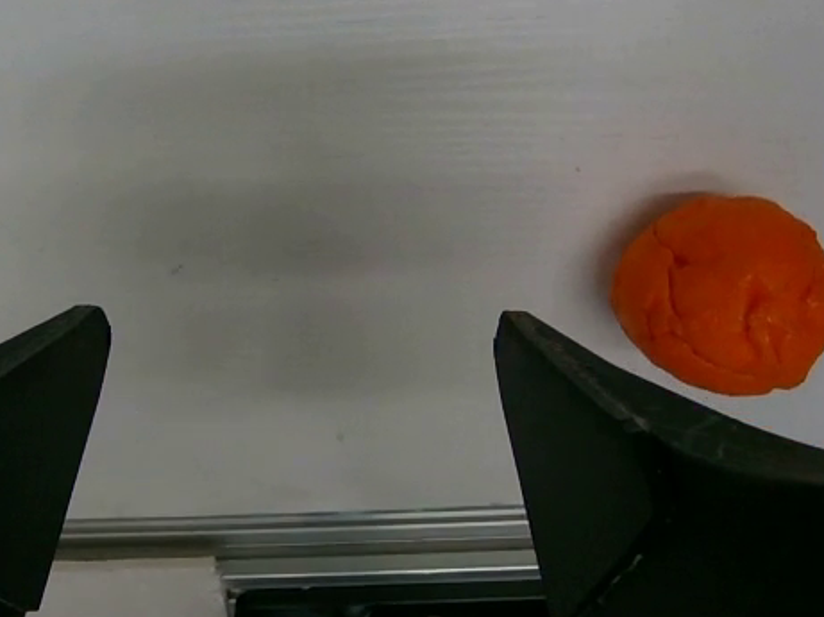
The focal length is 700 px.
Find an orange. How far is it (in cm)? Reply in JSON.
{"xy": [730, 295], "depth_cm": 20.8}
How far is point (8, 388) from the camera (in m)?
0.107
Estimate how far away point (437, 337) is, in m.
0.282
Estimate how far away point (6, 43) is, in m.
0.230
